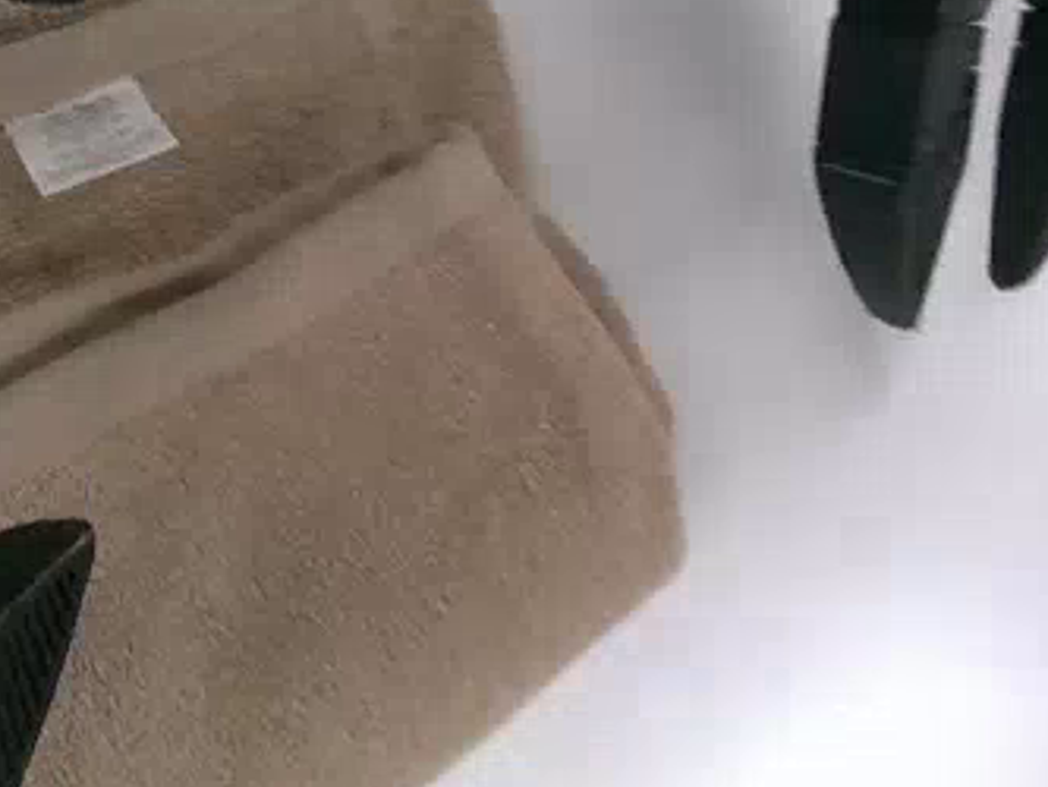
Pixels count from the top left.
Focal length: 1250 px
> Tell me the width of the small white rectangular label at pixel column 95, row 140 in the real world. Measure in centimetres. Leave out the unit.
1.7
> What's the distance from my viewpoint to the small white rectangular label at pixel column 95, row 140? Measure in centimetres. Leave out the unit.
26.2
